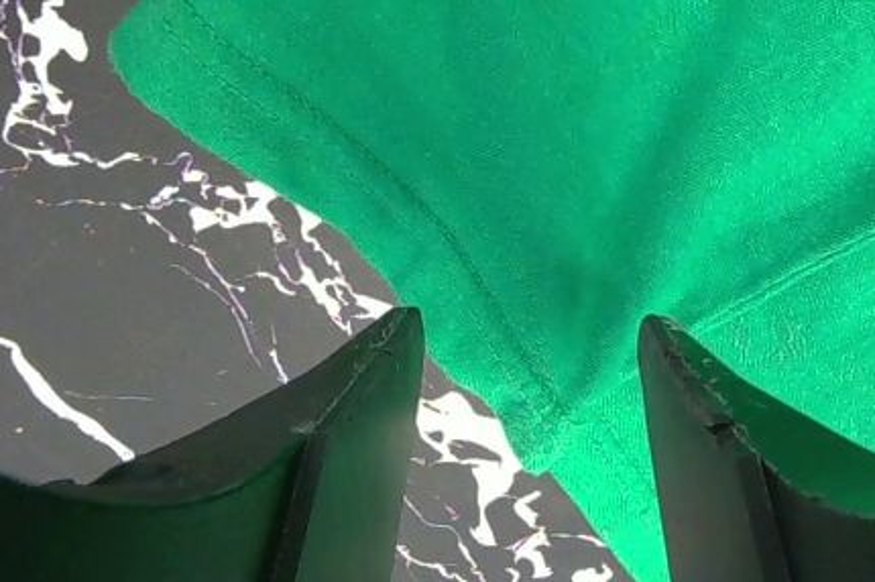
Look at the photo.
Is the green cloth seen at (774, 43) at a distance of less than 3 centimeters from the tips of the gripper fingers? Nope.
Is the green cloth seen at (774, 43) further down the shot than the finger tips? Nope.
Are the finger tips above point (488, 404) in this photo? Yep.
